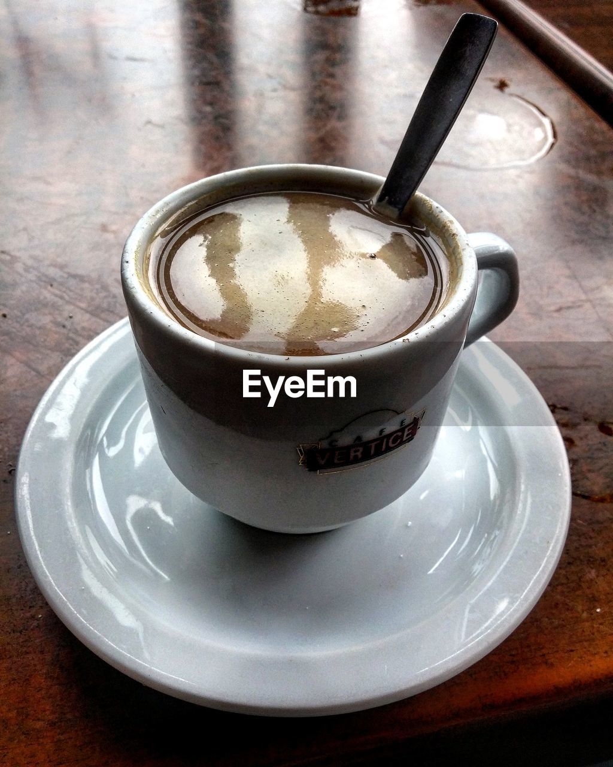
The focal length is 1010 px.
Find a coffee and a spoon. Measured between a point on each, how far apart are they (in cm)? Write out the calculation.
Coffee: pixel (297, 274), depth ≈ 24.4 cm
Spoon: pixel (437, 109), depth ≈ 25.7 cm
Gap across the image ≈ 5.5 cm
Depth gap = 25.7 - 24.4 = 1.3 cm
Total distance = √(gap across the image² + depth gap²) = √(5.5² + 1.3²) = 5.7 cm
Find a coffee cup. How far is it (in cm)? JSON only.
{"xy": [320, 391], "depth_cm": 21.2}
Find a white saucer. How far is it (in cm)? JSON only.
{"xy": [289, 585], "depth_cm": 24.8}
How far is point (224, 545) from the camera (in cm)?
25.7
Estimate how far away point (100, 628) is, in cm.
22.6
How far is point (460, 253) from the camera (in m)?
0.25
